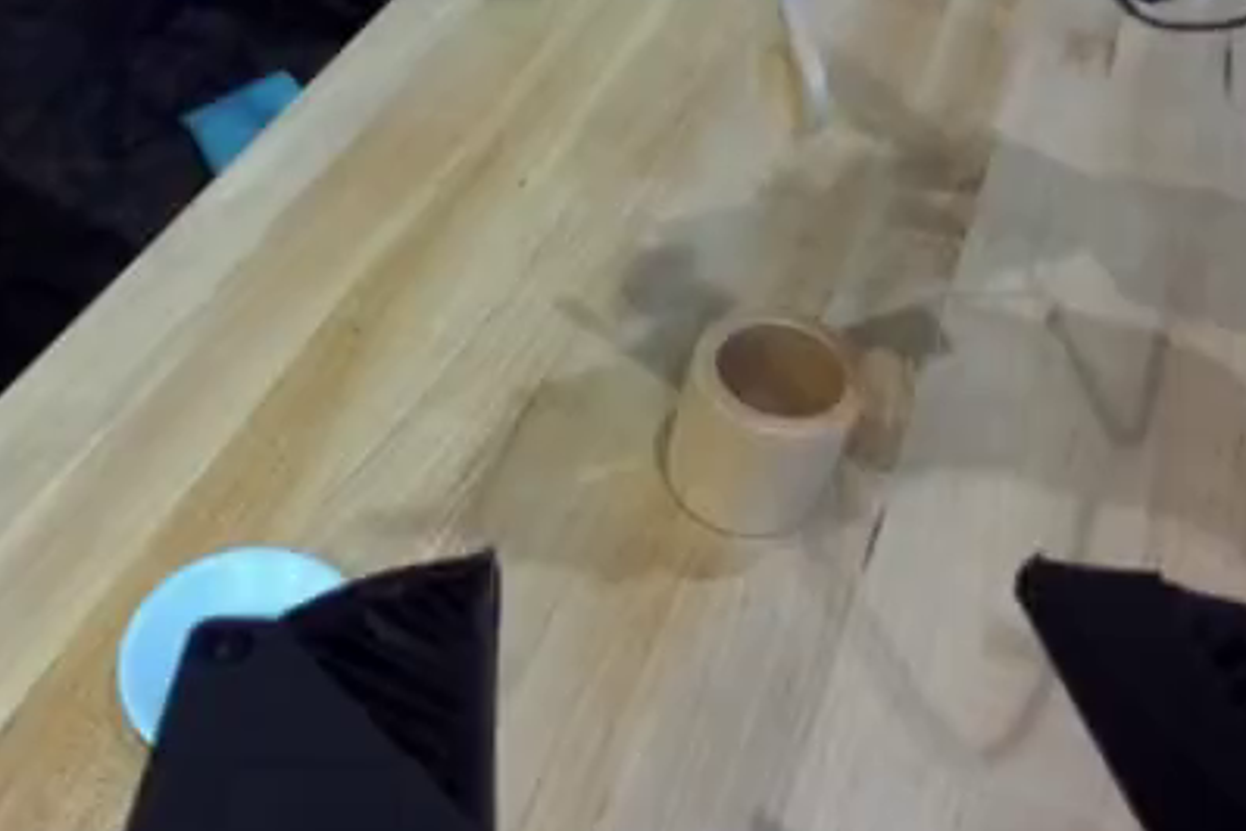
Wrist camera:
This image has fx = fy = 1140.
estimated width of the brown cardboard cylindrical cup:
57 mm
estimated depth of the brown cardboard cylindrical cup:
375 mm
